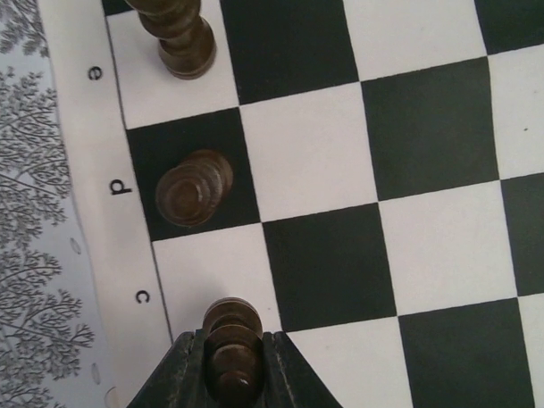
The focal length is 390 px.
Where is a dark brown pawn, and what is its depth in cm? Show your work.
Position in the image: (194, 187)
Opposite edges: (178, 166), (213, 212)
Apparent size = sqrt((213 - 178)^2 + (212 - 166)^2) = 58 px
Actual size ≈ 1.2 cm
Depth = focal length * actual size / apparent size = 390 * 1.2 / 58 = 8.1 cm
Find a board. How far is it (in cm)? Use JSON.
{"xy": [398, 116], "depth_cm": 11.8}
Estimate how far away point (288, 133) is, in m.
0.121
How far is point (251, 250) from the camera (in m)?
0.125
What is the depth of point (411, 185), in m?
0.119
